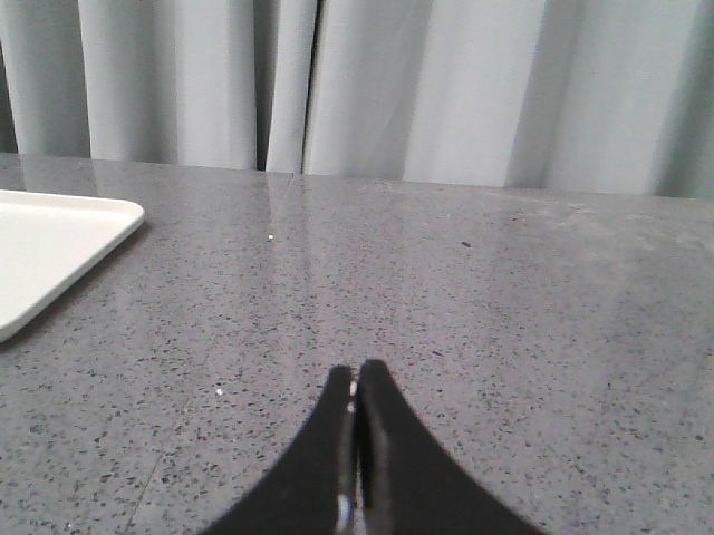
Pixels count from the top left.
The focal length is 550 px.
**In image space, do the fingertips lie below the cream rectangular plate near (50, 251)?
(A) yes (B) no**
(A) yes

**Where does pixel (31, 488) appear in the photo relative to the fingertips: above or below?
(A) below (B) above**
(A) below

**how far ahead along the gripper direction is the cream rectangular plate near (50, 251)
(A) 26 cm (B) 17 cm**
(A) 26 cm

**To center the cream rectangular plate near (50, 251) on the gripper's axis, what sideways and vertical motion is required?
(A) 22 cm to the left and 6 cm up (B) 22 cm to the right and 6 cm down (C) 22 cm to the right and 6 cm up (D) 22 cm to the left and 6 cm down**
(D) 22 cm to the left and 6 cm down

